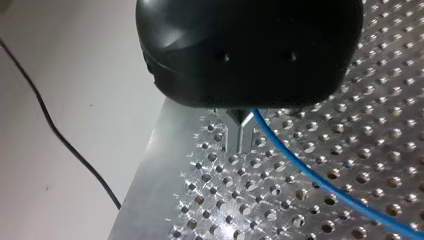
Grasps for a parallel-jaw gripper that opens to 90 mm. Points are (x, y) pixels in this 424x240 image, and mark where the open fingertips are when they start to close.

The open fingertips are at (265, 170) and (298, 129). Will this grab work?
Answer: Yes

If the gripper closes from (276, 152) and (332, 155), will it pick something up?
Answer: No

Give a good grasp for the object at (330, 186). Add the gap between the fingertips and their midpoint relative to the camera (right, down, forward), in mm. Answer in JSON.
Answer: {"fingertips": [[247, 151], [367, 155]], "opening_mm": 75, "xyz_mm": [58, 16, 200]}

